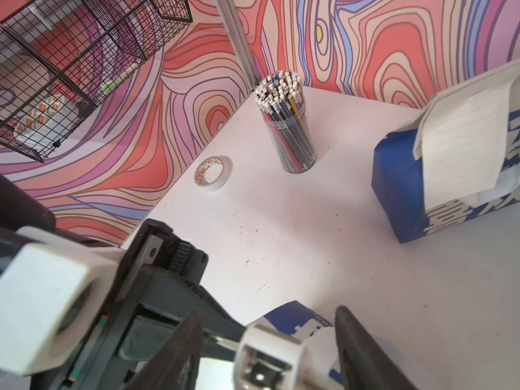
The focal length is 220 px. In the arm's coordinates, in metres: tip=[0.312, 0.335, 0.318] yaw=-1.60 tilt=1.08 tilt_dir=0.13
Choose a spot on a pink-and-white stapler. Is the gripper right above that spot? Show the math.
Pink-and-white stapler: at (269, 354)
Where the gripper would land: (282, 323)
Offset right in the image ≈ -0.006 m
Offset up in the image ≈ -0.011 m
Image right, in the arm's axes = (cos(yaw), sin(yaw)) = (cos(-1.60), sin(-1.60)) = (-0.029, -1.000)
Image up, in the arm's axes = (-sin(yaw), cos(yaw)) = (1.000, -0.029)
Move = offset right × image right + offset up × image up = -0.006 × (-0.029, -1.000) + (-0.011) × (1.000, -0.029) = (-0.011, 0.006) m
New position = tip + move = (0.312, 0.335) + (-0.011, 0.006) = (0.301, 0.341) m
Length of the move = √((-0.011)² + 0.006²) = 0.013 m
Lined up (within 0.02 m)? 0.013 < 0.02, so yes
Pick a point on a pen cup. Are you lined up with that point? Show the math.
Pen cup: at (288, 134)
Where the gripper would land: (282, 323)
Offset right in the image ≈ -0.023 m (measured parallel to the ground, though from here the point appears right of the landing spot)
Offset up in the image ≈ 0.307 m
Image right, in the arm's axes = (cos(yaw), sin(yaw)) = (cos(-1.60), sin(-1.60)) = (-0.029, -1.000)
Image up, in the arm's axes = (-sin(yaw), cos(yaw)) = (1.000, -0.029)
Move = offset right × image right + offset up × image up = -0.023 × (-0.029, -1.000) + 0.307 × (1.000, -0.029) = (0.308, 0.014) m
New position = tip + move = (0.312, 0.335) + (0.308, 0.014) = (0.620, 0.349) m
Length of the move = √(0.308² + 0.014²) = 0.308 m
Lined up (within 0.02 m)? 0.308 ≥ 0.02, so no
